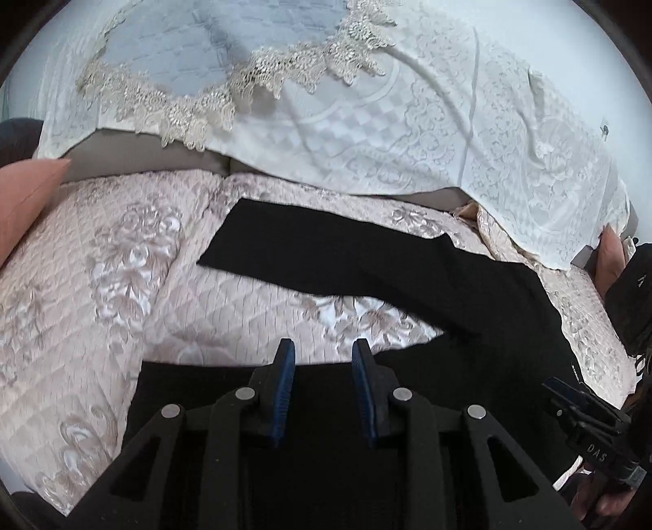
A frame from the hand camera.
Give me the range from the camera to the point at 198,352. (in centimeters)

19.6

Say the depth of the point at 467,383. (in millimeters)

206

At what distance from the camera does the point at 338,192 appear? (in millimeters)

454

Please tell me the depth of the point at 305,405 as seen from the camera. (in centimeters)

17.6

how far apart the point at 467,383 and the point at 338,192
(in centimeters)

38.4

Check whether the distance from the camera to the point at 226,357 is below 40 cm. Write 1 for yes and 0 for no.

1

